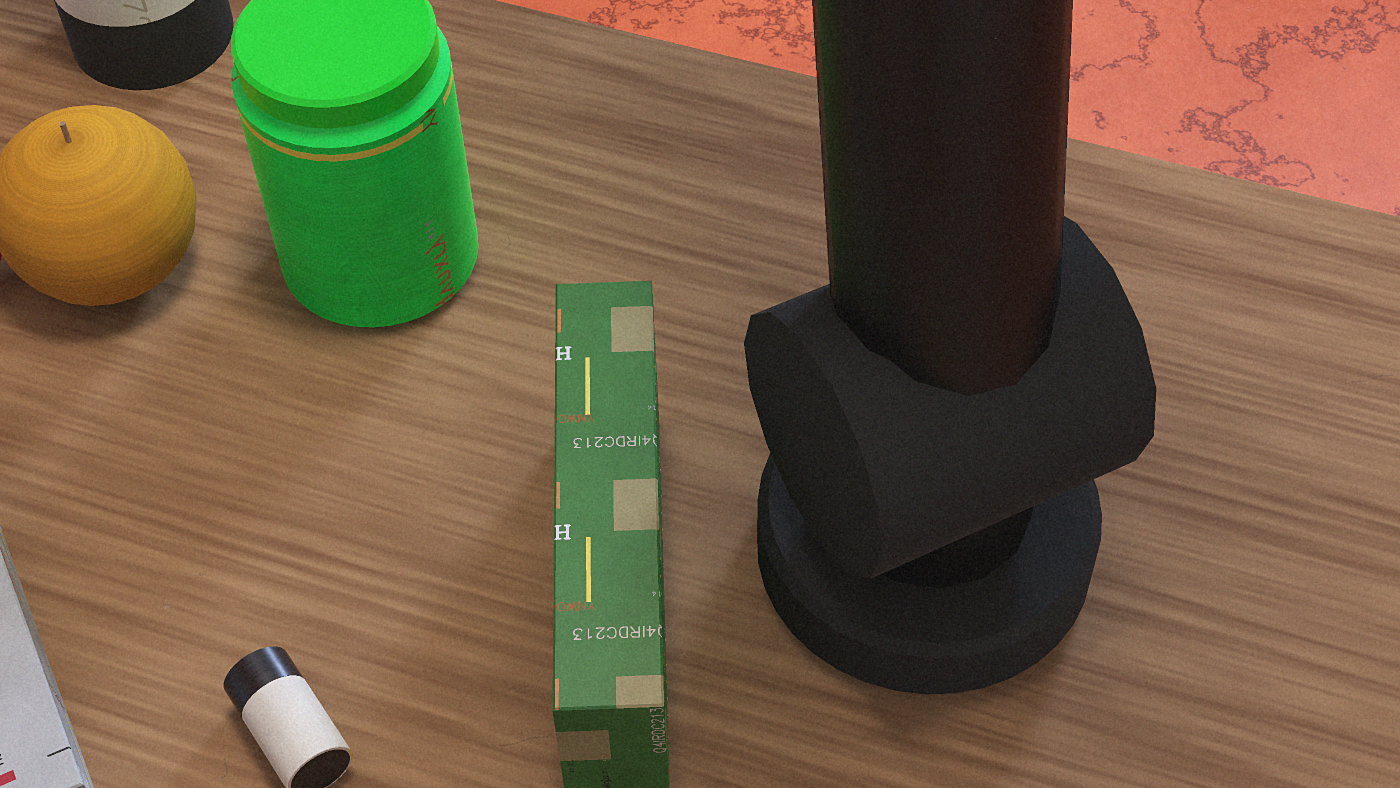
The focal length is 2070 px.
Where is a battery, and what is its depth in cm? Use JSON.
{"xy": [287, 719], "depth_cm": 73.1}
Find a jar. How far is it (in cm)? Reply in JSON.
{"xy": [357, 154], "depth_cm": 77.9}
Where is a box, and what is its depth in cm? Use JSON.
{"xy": [608, 541], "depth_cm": 69.8}
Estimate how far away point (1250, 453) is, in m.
0.825
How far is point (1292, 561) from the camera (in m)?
0.795
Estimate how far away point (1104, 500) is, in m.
0.813
